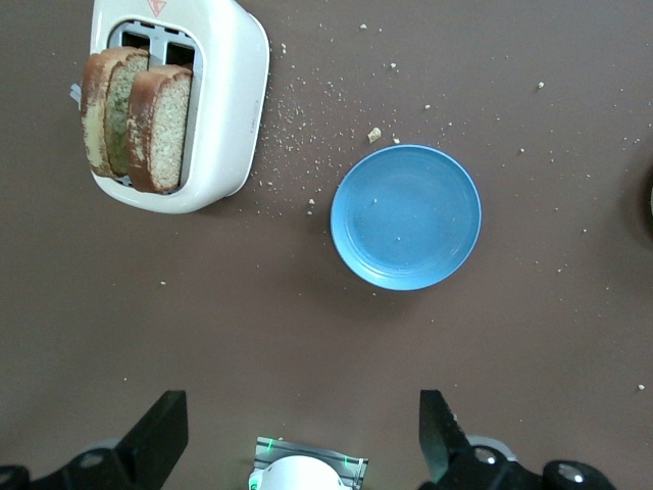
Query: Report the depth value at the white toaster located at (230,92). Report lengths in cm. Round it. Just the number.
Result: 37
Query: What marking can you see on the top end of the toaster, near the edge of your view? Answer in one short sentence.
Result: There is a small red triangle symbol on it.
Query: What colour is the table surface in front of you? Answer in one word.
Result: Brown
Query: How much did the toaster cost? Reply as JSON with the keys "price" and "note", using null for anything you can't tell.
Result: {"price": null, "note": "I can't tell the toaster's price from the photo."}
